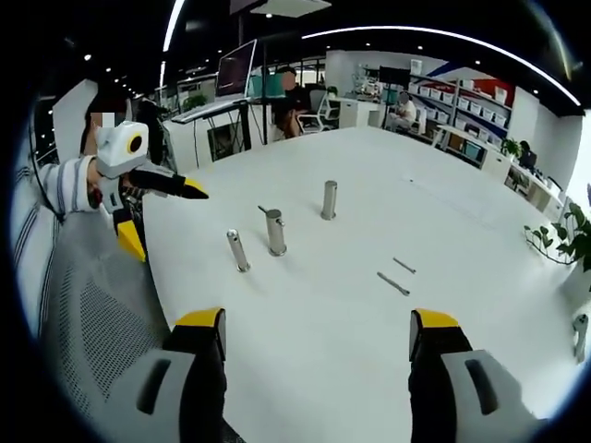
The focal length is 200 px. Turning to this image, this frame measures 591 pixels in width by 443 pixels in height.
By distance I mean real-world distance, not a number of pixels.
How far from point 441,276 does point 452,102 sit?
5289 millimetres

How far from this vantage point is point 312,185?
41.7cm

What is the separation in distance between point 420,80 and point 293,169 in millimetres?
5476

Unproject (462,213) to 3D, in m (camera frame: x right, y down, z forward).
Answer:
(0.365, -0.029, 0.358)

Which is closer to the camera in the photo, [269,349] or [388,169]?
[269,349]

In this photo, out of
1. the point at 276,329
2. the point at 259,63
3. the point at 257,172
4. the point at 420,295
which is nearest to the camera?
the point at 276,329

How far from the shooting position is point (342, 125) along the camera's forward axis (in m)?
3.19

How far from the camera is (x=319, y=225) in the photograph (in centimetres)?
31.6

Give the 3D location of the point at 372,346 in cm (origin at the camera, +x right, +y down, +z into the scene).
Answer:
(6.8, 12.7, 16.9)

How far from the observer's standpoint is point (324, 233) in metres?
0.30

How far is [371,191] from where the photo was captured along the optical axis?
406 millimetres

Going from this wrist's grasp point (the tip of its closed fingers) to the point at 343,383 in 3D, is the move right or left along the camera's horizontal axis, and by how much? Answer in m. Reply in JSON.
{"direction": "right", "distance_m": 0.029}

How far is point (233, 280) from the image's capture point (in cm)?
23.1

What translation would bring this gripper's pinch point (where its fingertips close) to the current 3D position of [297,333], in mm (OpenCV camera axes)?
(-15, 51, 57)

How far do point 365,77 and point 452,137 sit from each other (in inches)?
111.55

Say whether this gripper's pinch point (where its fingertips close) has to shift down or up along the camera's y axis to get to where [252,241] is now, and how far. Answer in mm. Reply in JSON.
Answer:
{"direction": "up", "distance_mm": 39}

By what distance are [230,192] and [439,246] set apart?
41.9 cm

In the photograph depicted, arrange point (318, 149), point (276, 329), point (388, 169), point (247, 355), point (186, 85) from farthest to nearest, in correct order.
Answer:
point (186, 85), point (318, 149), point (388, 169), point (276, 329), point (247, 355)

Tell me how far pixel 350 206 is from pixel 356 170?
0.583ft

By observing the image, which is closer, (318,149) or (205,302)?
(205,302)

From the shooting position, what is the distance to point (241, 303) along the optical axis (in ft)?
0.68

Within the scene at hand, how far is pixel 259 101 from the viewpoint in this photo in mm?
1550

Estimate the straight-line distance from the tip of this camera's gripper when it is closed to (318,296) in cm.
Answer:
9.5

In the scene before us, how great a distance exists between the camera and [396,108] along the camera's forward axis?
3186 millimetres

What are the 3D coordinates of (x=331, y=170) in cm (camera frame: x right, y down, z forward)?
(6.1, -14.0, 47.9)

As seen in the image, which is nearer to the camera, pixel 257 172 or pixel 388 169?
pixel 257 172

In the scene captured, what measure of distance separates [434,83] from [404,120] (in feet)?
6.08
